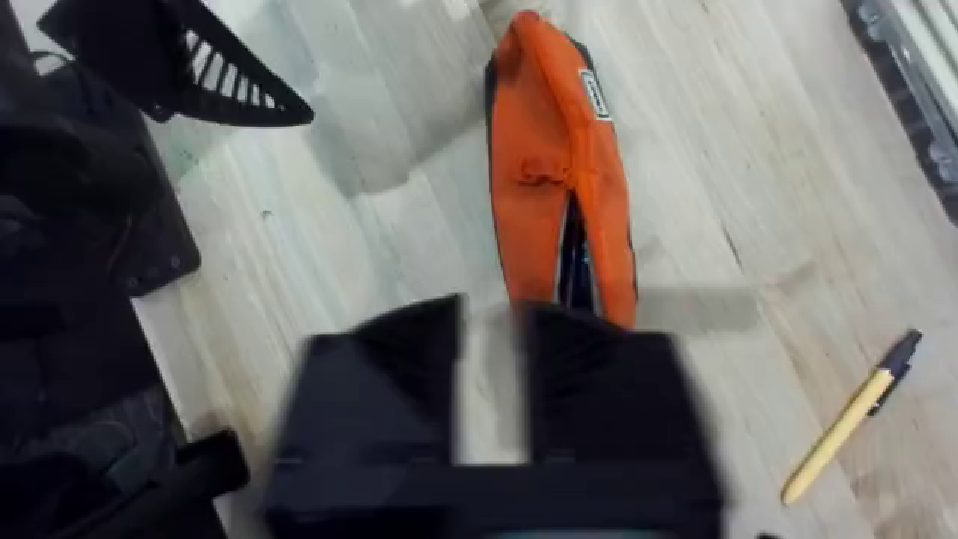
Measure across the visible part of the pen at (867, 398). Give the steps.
Real size ≈ 14.9 cm
Edge pixels: (787, 503), (920, 331)
Size in the image = √((920 − 787)² + (503 − 331)²) = 217 px
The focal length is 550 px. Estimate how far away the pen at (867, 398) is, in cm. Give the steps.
Distance = focal length × real size ÷ size in the image = 550 × 14.9 ÷ 217 = 37.8 cm
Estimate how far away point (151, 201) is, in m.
0.440
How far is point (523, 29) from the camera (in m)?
0.357
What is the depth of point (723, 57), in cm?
39.9
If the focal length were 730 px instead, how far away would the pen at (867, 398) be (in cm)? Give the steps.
Distance = focal length × real size ÷ size in the image = 730 × 14.9 ÷ 217 = 50.1 cm
